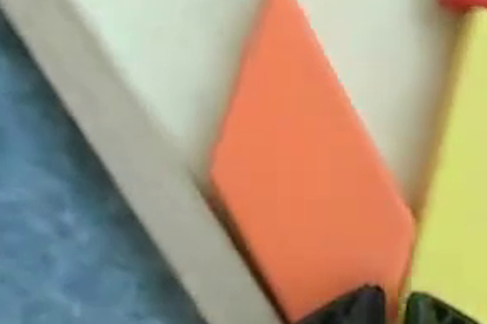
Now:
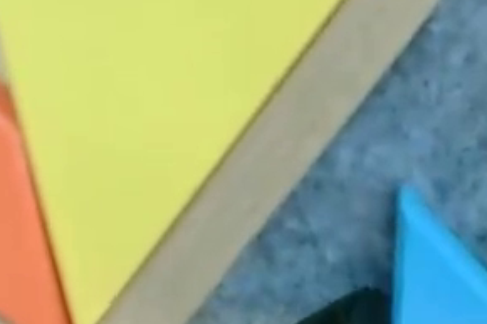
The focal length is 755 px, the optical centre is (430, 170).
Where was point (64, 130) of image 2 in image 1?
[454, 245]
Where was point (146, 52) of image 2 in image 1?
out of view
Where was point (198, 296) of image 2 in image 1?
out of view
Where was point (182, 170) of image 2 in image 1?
out of view
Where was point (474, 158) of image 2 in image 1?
out of view
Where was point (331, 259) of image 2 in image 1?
out of view
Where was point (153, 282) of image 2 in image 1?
out of view
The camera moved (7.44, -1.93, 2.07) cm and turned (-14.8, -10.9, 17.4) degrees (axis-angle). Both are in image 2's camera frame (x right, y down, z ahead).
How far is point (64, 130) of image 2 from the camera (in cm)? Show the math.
Match in image 1: (454, 245)
Lens distortion: small
Corrected for the turn = (454, 245) rotated by (14.8, 10.9, -17.4) degrees = (592, 17)
Parallax in x = 592 - 64 = 528 px
Pixels from centre = 592 - 430 = 162 px
Depth = (focal length * move right - pixels from centre * move ahead) / parallax = (755 * 7.44 - 162 * 2.07) / 528 = (5617.2 - 335.34) / 528 = 5281.86 / 528 = 10.0 cm
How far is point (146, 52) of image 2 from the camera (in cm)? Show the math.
Match in image 1: out of view, so can't triangulate
Depth ≈ 9.8 cm
